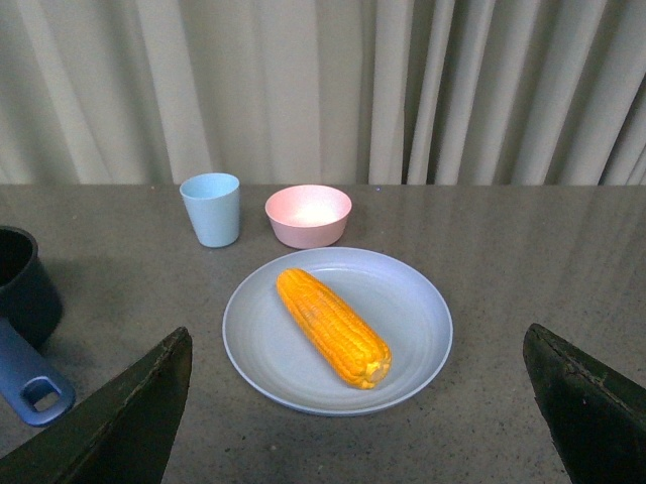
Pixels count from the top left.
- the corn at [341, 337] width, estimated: 2 in
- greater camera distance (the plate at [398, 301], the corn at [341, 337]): The plate
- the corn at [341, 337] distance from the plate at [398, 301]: 5 in
